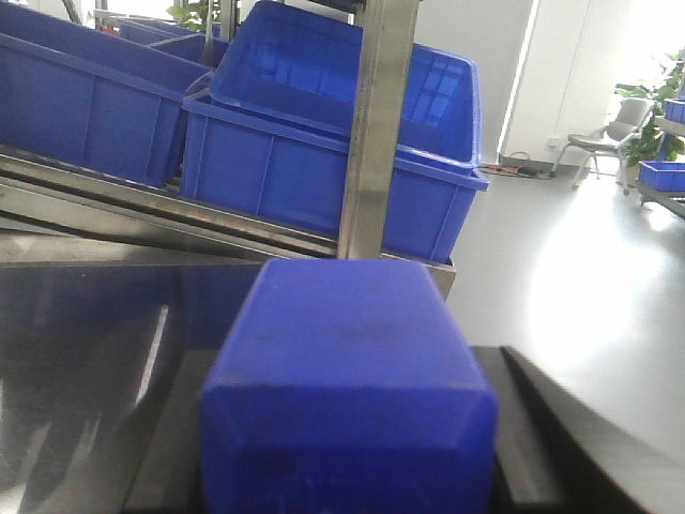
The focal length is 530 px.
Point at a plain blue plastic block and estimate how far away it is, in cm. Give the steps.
Position in the image: (348, 402)
Endpoints: (204, 387), (490, 387)
Span in pixels = 490 - 204 = 286 px
Physical span ≈ 3.9 cm
Distance = focal length · physical span / span in pixels = 530 · 3.9 / 286 = 7.2 cm
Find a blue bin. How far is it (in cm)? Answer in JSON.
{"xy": [91, 99], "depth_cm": 83.1}
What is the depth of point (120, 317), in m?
0.596
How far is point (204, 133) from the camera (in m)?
0.803
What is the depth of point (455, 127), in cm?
102.9
